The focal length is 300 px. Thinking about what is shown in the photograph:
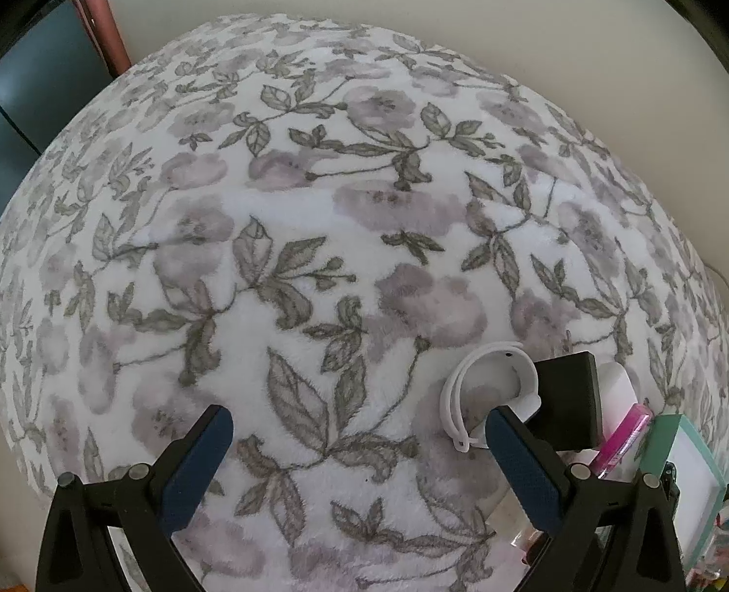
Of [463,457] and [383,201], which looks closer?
[463,457]

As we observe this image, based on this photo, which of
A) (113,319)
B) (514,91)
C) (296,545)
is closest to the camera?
(296,545)

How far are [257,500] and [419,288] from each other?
6.07 inches

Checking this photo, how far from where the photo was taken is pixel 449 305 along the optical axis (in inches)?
6.74

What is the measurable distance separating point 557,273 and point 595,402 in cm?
9.9

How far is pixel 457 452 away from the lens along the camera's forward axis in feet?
0.474

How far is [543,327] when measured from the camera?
0.170 metres

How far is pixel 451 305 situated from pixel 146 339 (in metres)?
0.194

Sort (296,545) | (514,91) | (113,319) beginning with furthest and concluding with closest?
1. (514,91)
2. (113,319)
3. (296,545)

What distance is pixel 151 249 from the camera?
17.4cm

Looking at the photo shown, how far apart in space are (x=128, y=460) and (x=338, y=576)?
0.498 feet

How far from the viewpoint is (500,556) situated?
0.395ft

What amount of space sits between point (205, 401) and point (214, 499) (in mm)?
60

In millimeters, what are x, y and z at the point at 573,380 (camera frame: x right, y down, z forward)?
(110, 41, 124)

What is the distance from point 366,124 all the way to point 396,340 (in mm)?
176

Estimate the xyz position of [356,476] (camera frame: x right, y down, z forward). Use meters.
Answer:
(-0.004, 0.095, 0.138)

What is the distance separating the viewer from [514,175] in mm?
207

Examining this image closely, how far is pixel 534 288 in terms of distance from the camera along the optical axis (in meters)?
0.178

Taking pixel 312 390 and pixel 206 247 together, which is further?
pixel 206 247

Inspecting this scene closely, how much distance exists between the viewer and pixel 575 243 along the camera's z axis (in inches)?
7.54

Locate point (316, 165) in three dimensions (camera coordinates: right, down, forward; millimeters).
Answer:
(-34, -95, 202)

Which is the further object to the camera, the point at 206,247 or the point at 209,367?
the point at 206,247

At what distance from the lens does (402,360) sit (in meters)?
0.160
